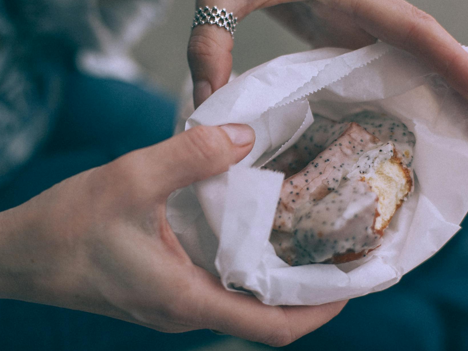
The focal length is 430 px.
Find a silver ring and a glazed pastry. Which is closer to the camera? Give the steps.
Silver ring: pixel (215, 18), depth ~ 22.0 cm
Glazed pastry: pixel (344, 193), depth ~ 17.1 cm
Compare the depths: 17.1 < 22.0
Closer to the camera: glazed pastry
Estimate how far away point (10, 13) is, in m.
0.279
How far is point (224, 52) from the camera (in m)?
0.218
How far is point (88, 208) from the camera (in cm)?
15.6
